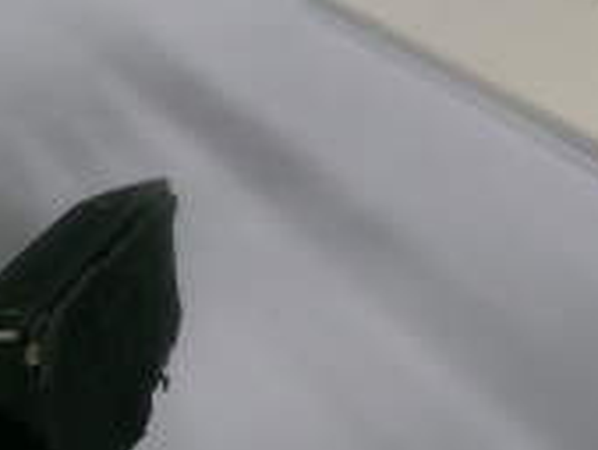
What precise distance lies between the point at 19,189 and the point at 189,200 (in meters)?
0.075

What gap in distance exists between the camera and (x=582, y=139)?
0.807 feet

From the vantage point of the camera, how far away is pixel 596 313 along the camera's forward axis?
0.706 ft

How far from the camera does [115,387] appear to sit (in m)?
0.078

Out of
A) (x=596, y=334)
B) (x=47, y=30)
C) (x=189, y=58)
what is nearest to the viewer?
(x=596, y=334)

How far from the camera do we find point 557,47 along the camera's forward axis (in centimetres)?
27.3

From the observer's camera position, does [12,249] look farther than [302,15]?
No

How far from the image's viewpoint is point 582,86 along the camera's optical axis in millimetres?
256

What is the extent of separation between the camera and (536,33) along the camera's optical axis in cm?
28.1

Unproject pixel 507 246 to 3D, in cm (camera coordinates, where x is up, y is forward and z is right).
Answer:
(-0.7, 23.9, 6.6)

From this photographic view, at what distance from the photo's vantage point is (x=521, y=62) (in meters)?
0.272

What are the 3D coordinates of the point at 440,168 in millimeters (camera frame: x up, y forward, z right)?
(20, 268, 50)

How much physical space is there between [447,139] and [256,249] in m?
0.079

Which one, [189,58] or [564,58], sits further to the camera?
[189,58]

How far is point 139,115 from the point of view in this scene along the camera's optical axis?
0.330 m

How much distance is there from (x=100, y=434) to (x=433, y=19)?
25.8 centimetres

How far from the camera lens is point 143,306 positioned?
83 mm

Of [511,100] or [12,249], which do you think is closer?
[511,100]

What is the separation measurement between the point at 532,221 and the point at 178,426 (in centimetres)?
12.5

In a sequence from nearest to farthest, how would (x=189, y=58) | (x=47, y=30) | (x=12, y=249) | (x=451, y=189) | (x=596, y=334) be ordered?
(x=596, y=334) → (x=451, y=189) → (x=12, y=249) → (x=189, y=58) → (x=47, y=30)

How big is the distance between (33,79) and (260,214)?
0.155 metres

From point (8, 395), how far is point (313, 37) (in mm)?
291

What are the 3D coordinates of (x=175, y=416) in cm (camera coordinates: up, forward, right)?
(-5.5, 23.0, -3.5)
